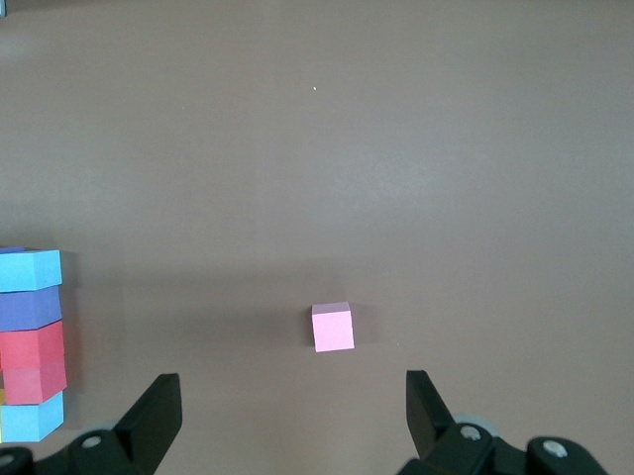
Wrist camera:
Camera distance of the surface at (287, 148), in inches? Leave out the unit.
24.9

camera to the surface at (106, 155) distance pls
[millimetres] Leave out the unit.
638

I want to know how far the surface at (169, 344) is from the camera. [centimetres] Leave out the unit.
66.0

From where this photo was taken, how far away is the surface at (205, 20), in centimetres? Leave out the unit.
62.0

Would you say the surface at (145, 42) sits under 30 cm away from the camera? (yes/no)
no

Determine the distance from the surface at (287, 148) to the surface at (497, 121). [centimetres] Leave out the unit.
34.7

